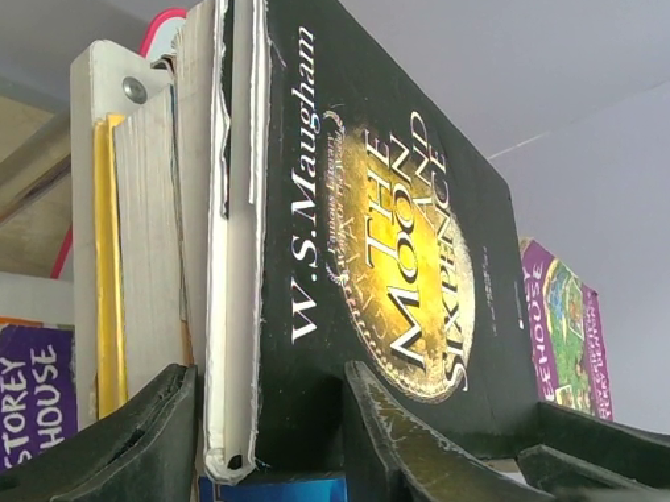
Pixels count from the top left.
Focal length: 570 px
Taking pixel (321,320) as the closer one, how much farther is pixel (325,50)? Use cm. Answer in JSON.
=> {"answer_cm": 3}
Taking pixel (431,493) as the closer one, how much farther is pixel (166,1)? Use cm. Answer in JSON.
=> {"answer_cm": 47}
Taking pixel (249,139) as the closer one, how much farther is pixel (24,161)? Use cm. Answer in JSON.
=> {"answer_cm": 13}
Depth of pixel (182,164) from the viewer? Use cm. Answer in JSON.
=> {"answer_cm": 17}
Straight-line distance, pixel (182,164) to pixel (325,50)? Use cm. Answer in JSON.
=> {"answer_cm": 5}
